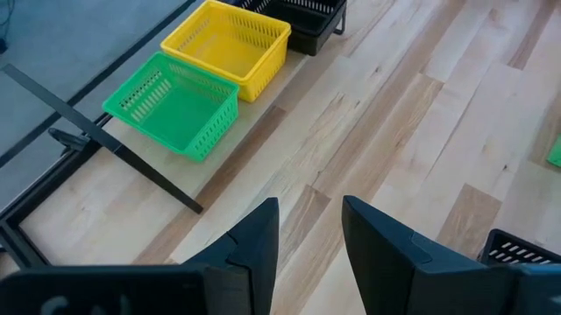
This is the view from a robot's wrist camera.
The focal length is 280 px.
width across the green basket at [173, 101] (inches): 6.1
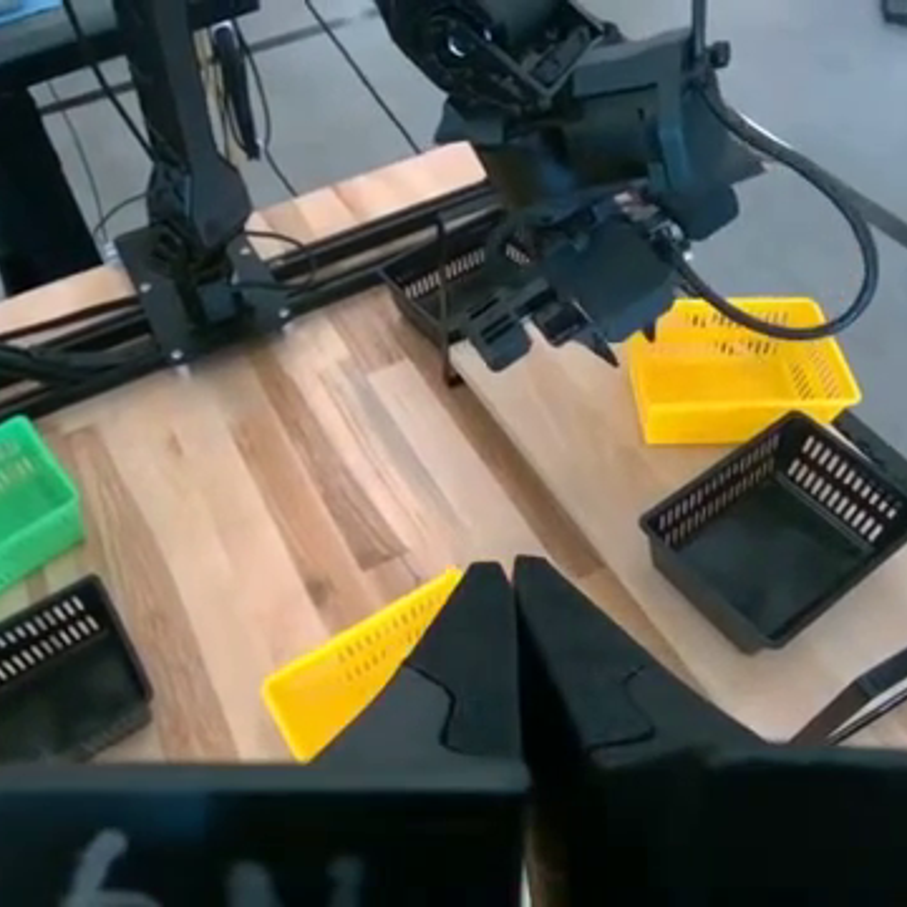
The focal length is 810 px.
width across the black basket at [789, 520] (inches): 6.1
